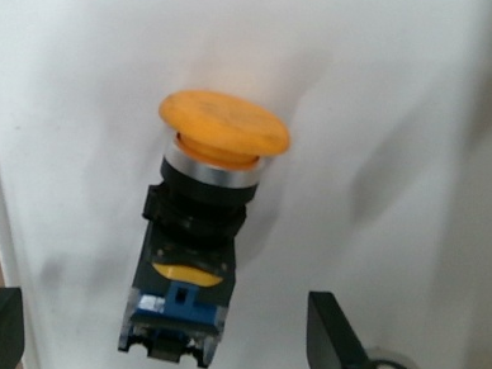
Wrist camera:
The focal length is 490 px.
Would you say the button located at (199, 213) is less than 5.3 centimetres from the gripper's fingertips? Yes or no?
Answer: Yes.
